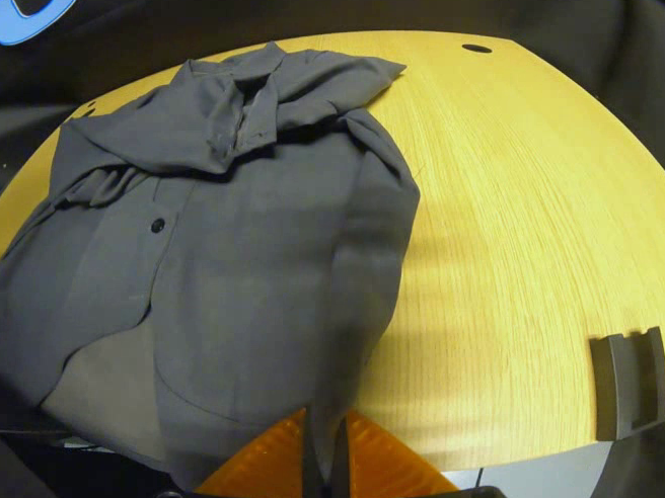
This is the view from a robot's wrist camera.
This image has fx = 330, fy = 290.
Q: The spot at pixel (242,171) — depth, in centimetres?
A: around 24.1 centimetres
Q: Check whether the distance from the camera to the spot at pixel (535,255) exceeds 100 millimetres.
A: yes
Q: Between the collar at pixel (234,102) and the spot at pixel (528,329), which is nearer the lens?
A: the spot at pixel (528,329)
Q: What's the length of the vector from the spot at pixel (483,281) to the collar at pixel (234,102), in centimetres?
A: around 27.4 centimetres
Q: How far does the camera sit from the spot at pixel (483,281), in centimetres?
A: around 18.8 centimetres
